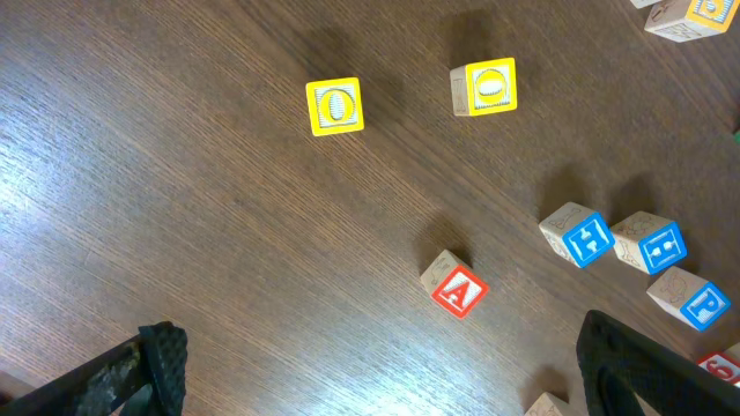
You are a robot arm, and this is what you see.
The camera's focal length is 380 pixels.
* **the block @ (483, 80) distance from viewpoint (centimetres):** 22
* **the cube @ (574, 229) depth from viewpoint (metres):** 0.25
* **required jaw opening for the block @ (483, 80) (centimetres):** 4
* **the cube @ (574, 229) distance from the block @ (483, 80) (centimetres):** 12
